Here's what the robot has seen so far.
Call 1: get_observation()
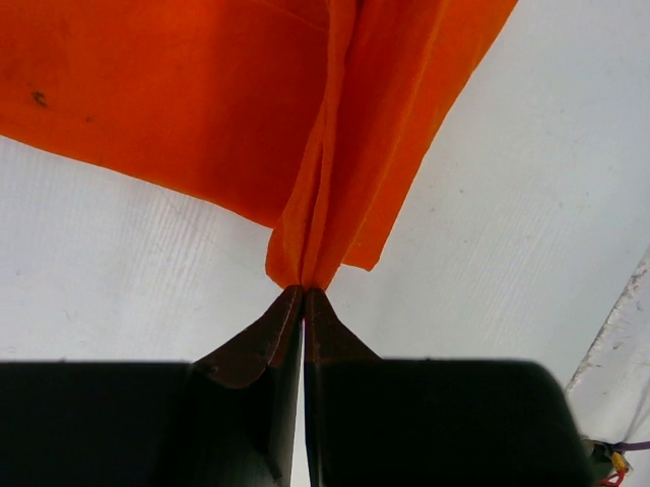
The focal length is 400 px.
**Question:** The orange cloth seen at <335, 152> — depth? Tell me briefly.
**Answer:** 152 millimetres from the camera.

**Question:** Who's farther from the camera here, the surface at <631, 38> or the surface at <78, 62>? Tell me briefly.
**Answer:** the surface at <631, 38>

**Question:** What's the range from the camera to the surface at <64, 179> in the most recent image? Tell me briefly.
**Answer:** 234 millimetres.

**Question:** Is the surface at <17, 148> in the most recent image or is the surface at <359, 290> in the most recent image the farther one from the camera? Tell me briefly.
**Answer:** My answer is the surface at <359, 290> in the most recent image.

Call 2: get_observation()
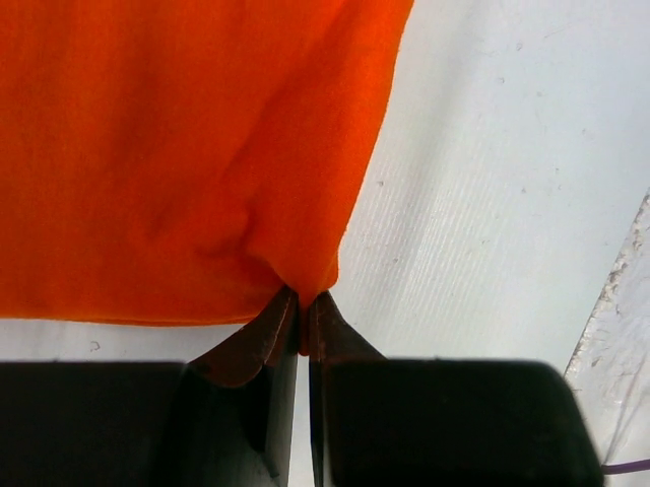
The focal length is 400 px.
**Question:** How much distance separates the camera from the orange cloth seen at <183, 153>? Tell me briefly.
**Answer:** Estimated at 135 millimetres.

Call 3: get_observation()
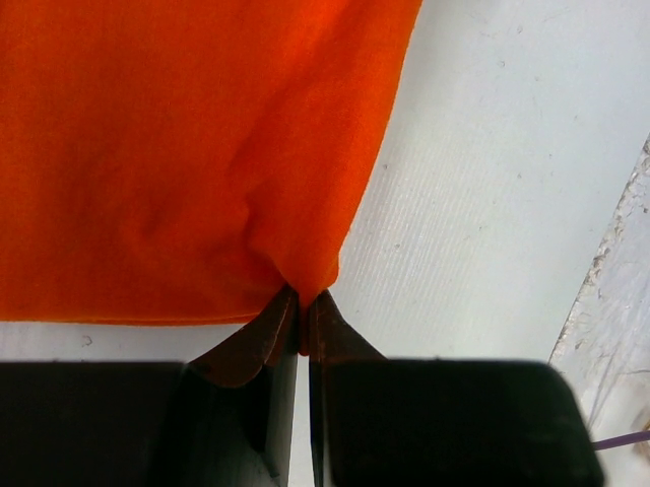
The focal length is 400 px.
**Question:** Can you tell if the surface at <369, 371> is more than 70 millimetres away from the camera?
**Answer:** No

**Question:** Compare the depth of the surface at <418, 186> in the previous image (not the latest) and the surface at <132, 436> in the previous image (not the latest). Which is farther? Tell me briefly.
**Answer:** It's the surface at <418, 186> in the previous image (not the latest).

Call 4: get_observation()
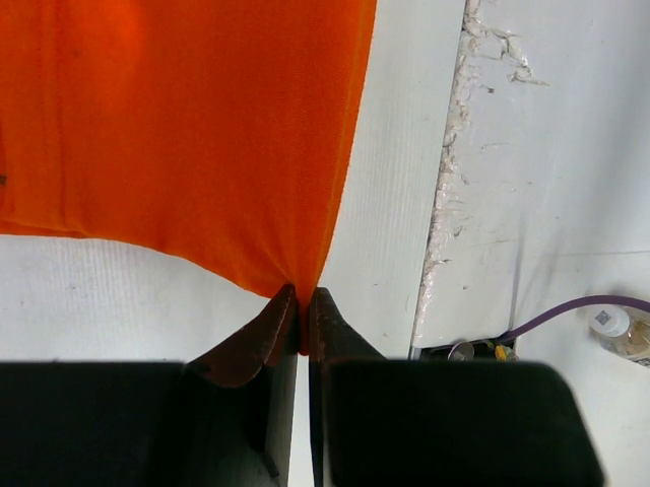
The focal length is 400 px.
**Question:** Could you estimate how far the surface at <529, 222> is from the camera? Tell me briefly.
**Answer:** The surface at <529, 222> sits about 346 millimetres away.

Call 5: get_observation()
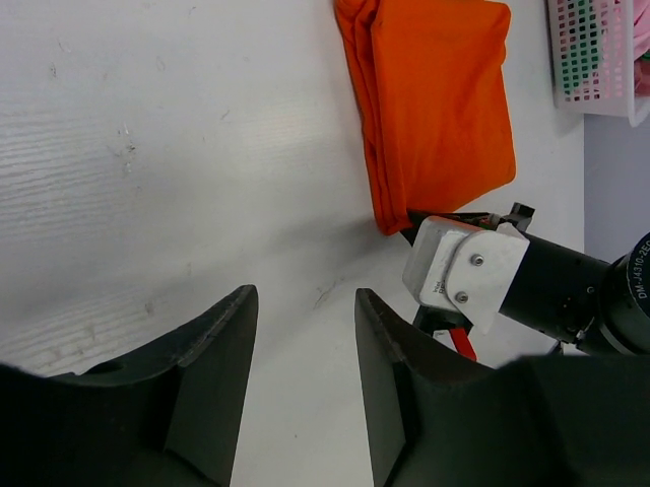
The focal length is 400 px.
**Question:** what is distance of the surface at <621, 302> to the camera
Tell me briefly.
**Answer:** Somewhere near 190 millimetres.

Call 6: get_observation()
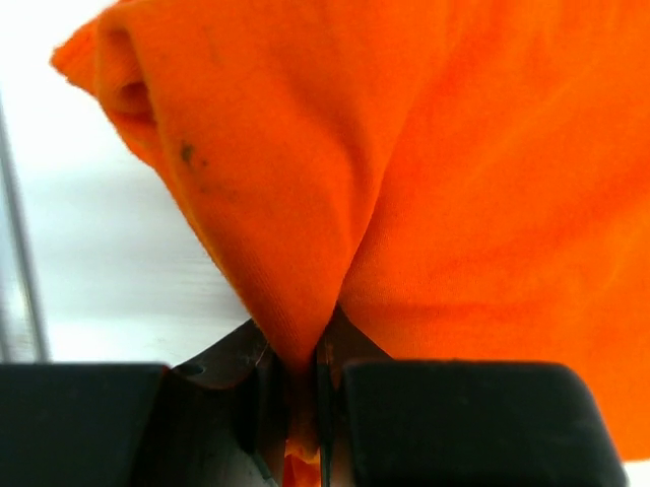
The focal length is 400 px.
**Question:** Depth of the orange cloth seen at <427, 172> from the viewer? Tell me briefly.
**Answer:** 125 millimetres from the camera.

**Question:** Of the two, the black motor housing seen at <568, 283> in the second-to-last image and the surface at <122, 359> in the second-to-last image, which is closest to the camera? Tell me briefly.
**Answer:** Going with the surface at <122, 359> in the second-to-last image.

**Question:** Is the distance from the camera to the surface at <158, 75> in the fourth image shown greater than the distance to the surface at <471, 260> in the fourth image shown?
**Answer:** No

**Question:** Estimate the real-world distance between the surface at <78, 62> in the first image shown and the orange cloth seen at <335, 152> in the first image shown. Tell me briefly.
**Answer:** It's about 160 millimetres.

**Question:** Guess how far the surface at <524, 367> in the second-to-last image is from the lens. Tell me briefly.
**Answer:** Close to 37 millimetres.

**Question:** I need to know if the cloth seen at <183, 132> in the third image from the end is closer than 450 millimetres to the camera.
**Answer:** Yes

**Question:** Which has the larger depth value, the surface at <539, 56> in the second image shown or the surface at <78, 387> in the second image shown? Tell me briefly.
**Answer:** The surface at <539, 56> in the second image shown sits farther back.

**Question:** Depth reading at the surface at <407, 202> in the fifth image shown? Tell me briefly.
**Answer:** About 336 millimetres.

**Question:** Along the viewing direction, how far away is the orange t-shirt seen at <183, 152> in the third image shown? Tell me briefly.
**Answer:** 136 millimetres from the camera.

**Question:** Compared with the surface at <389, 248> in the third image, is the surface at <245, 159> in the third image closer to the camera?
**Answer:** Yes

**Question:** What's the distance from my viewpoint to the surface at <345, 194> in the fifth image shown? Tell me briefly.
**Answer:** Depth: 310 millimetres.

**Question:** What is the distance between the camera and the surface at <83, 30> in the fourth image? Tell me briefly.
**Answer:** 184 millimetres, roughly.

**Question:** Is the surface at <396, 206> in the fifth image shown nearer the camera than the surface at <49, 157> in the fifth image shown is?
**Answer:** No

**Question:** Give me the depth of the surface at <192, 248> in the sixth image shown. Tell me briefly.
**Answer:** About 146 millimetres from the camera.

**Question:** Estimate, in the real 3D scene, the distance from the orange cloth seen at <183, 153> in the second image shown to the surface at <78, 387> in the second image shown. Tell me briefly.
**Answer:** Around 115 millimetres.

